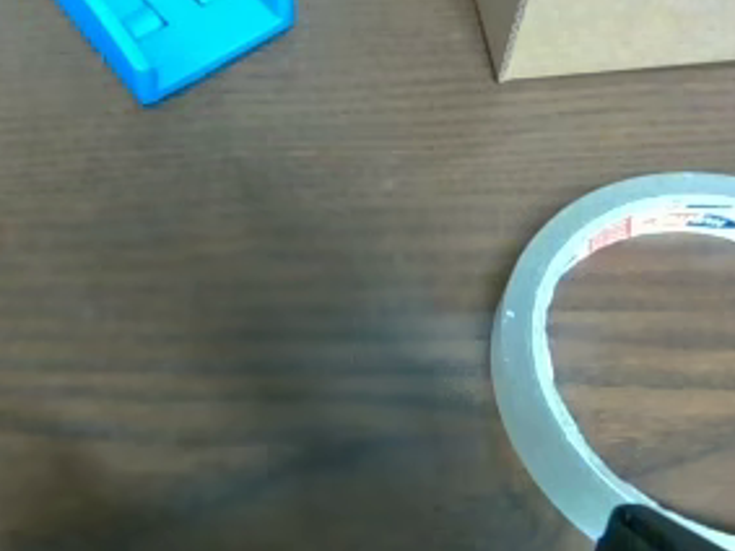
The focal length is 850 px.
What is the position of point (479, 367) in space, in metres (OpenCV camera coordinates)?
(0.024, 0.021, 0.200)

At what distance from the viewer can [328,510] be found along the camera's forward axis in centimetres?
18.1

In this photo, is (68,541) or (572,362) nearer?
(68,541)

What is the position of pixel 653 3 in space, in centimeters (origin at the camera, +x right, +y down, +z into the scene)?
(6.8, -6.7, 22.3)

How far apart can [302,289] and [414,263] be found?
28 mm

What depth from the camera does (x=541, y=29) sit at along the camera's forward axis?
225 millimetres

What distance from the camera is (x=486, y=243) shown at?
0.708 feet

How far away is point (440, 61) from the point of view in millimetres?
243

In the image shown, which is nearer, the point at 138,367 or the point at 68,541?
the point at 68,541

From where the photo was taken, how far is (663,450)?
0.639ft

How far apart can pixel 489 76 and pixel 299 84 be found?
0.05m

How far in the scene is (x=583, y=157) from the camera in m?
0.23

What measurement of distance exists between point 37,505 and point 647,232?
0.16 metres

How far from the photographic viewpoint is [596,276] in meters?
0.21

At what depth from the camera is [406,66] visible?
0.793 feet

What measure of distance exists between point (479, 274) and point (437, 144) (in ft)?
0.13

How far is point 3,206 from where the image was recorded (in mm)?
210

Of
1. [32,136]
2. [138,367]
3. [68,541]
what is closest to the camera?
[68,541]

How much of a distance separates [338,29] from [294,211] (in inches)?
2.51

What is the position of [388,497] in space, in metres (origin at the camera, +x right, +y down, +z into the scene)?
(0.003, 0.047, 0.184)

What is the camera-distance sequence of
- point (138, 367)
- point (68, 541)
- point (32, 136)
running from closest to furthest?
point (68, 541)
point (138, 367)
point (32, 136)

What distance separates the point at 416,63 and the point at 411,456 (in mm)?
112

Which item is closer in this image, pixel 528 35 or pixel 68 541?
pixel 68 541
